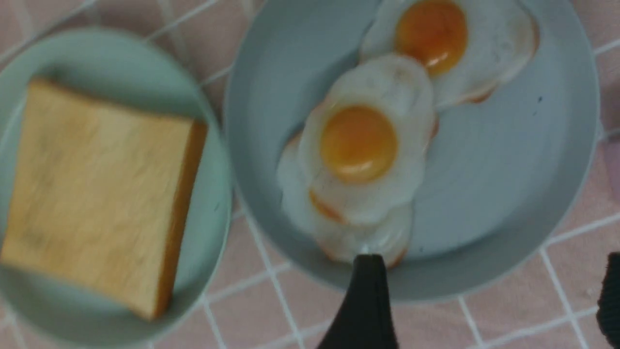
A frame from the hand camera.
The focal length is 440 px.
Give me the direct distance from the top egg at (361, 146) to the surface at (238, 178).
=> Approximately 7.1 cm.
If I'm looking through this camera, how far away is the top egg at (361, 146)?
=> Approximately 22.7 cm.
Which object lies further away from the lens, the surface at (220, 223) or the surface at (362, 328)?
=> The surface at (220, 223).
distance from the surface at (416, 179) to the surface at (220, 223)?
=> Approximately 11.7 cm.
